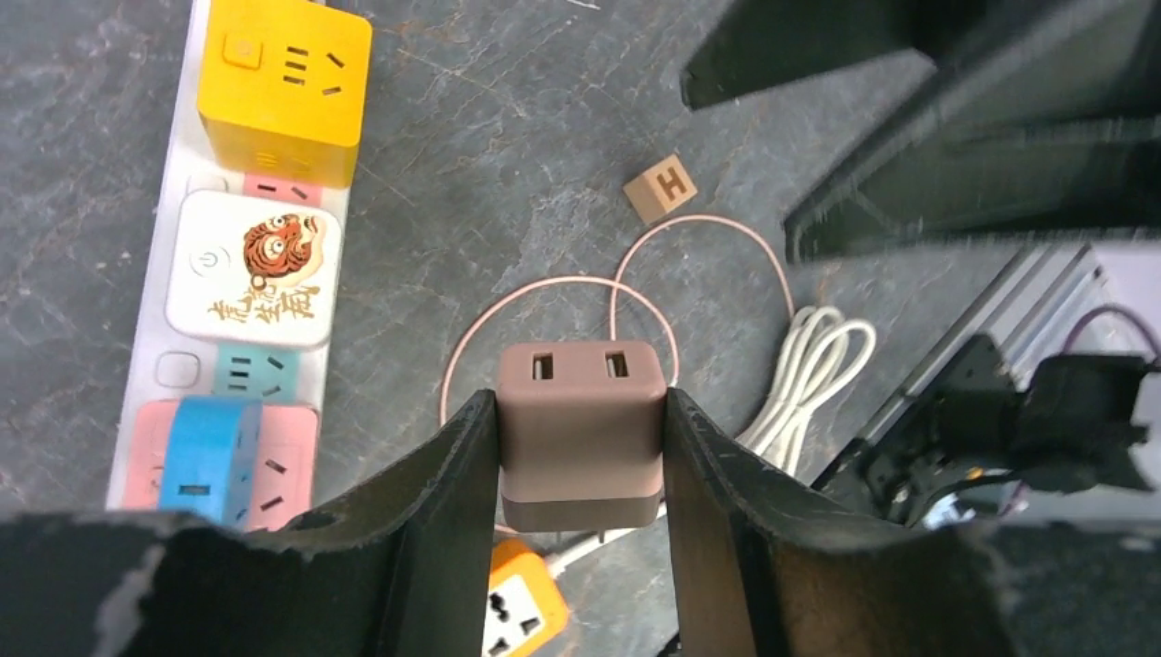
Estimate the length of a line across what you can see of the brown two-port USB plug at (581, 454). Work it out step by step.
Real span ≈ 4.7 cm
Edges: (581, 341), (581, 530)
Apparent span = 530 - 341 = 189 px
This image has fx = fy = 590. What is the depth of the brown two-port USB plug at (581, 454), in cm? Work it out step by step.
Depth = focal length · real span / apparent span = 590 · 4.7 / 189 = 14.7 cm
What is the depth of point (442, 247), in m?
0.344
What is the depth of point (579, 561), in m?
0.358
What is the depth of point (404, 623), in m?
0.065
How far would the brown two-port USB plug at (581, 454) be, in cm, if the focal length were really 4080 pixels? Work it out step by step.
Depth = focal length · real span / apparent span = 4080 · 4.7 / 189 = 101.5 cm
